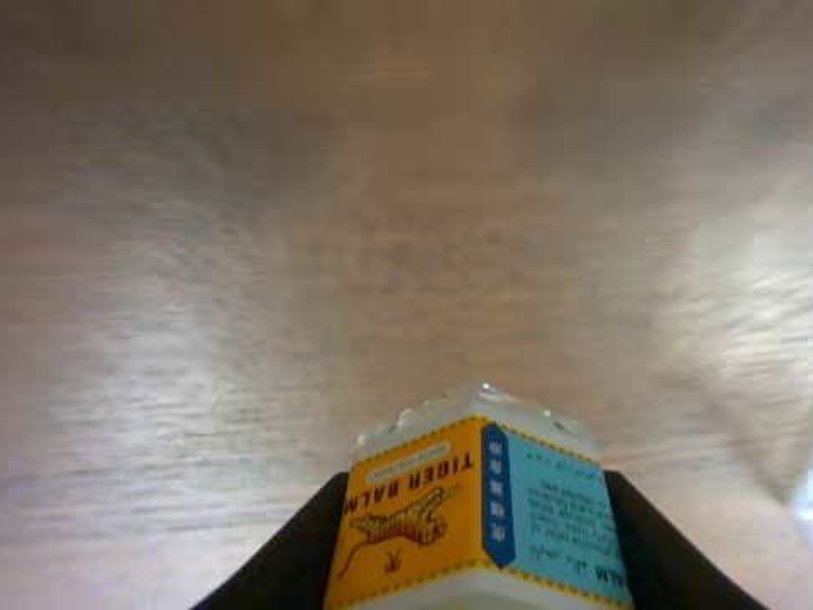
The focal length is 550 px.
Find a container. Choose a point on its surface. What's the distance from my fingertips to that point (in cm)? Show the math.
Where the fingertips would meet: pixel (479, 501), depth: about 9.5 cm
Container: pixel (476, 524), depth: about 6.5 cm
Forward = object depth - fingertip depth = 6.5 - 9.5 = -3.0 cm
Right of the fingertips: about 0.0 cm
Down from the fingertips: about -0.8 cm
Distance = sqrt(forward^2 + right^2 + down^2) = sqrt((-3.0)^2 + 0.0^2 + (-0.8)^2) = 3.1 cm
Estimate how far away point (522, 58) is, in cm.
11.0
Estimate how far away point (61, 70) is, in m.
0.10
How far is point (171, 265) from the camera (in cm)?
12.8
